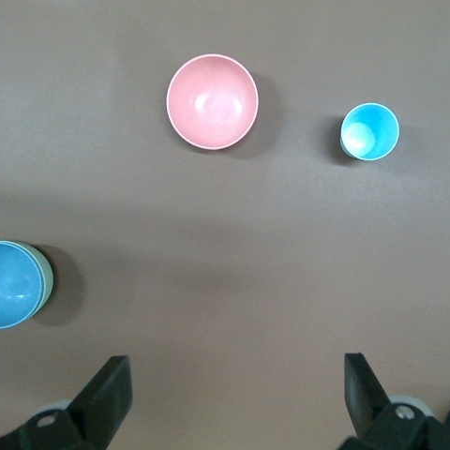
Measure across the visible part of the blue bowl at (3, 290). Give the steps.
Real size ≈ 13.7 cm
Edge pixels: (3, 241), (3, 327)
Apparent size = 327 - 241 = 86 px
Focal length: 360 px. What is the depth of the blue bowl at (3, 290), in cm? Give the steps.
Distance = focal length · real size / apparent size = 360 · 13.7 / 86 = 57.3 cm
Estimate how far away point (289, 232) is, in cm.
58.8
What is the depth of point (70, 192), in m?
0.61
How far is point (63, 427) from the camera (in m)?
0.10
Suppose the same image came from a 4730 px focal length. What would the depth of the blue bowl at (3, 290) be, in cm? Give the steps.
Distance = focal length · real size / apparent size = 4730 · 13.7 / 86 = 753.5 cm
